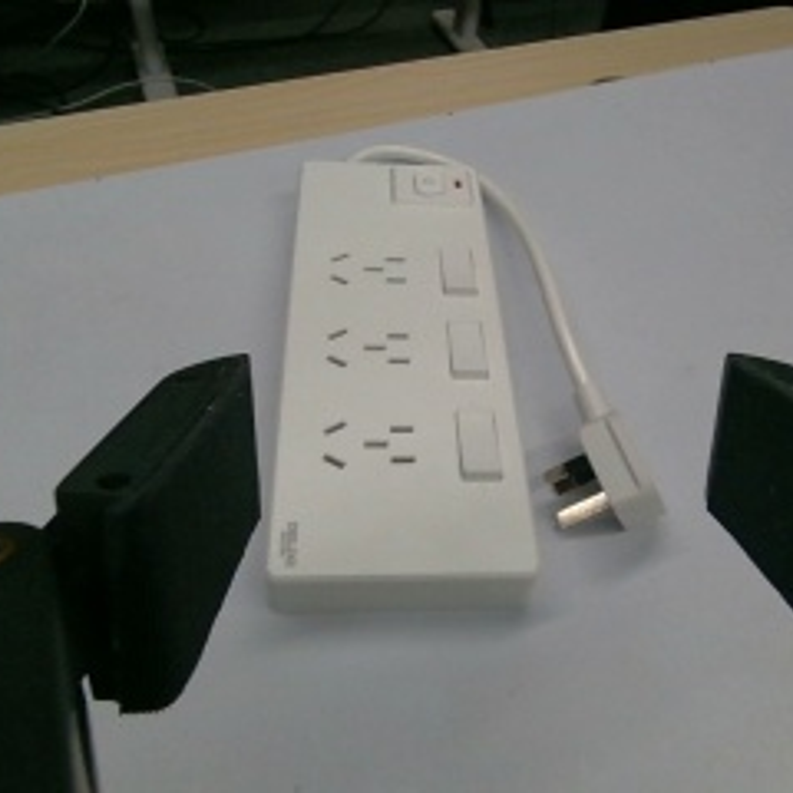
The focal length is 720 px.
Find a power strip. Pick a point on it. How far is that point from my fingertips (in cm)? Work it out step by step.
Where the fingertips would meet: at (500, 444), depth ≈ 11.4 cm
Power strip: at (401, 533), depth ≈ 22.7 cm
Ahead = object depth - fingertip depth = 22.7 - 11.4 = 11.3 cm
Right of the fingertips ≈ -2.2 cm
Down from the fingertips ≈ 3.6 cm
Total distance = √(ahead² + right² + down²) = √(11.3² + (-2.2)² + 3.6²) = 12.1 cm
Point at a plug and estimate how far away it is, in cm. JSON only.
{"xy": [606, 474], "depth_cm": 24.0}
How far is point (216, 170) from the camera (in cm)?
37.4
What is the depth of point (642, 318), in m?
0.33
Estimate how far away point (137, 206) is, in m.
0.35
